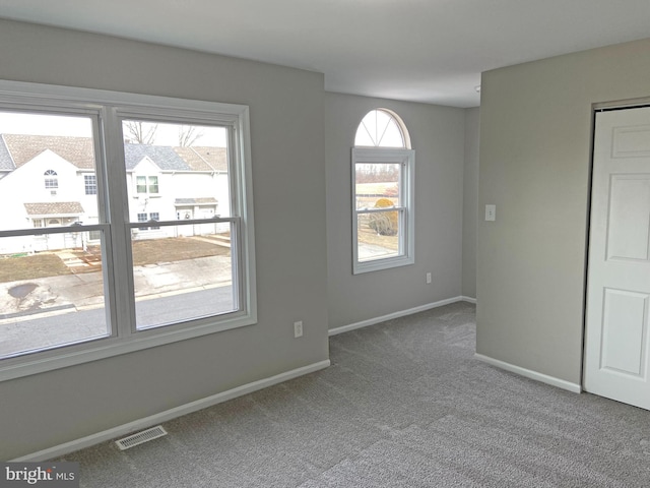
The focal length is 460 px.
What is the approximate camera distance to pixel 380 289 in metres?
4.84

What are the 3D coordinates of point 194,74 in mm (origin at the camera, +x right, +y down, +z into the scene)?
(-810, -1050, 2881)

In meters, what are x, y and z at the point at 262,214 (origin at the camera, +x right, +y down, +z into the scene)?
(-0.44, -0.21, 3.28)

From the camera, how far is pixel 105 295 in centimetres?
273

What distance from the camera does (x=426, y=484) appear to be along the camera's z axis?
227 cm

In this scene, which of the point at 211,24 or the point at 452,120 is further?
the point at 452,120

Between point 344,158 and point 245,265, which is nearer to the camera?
point 245,265

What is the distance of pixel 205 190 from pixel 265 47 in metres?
0.98

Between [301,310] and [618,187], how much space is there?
2.31 m

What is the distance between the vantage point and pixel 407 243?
5066 millimetres

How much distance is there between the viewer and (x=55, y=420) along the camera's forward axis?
2539 millimetres

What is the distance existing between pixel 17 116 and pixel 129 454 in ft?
6.22

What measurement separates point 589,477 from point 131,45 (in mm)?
3334

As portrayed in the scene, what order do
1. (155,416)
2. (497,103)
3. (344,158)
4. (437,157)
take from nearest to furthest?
(155,416)
(497,103)
(344,158)
(437,157)

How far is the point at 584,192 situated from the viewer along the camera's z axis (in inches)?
121

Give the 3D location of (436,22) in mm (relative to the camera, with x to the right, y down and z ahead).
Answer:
(578, -1147, 2410)

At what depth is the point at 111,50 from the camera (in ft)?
8.43

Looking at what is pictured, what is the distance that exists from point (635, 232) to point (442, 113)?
2.72m

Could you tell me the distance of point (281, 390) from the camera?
3.31 meters

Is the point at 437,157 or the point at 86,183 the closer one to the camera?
the point at 86,183

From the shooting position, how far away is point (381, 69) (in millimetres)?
3404

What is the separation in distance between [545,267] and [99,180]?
9.84 ft

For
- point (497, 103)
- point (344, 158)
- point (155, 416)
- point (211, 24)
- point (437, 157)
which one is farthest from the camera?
point (437, 157)
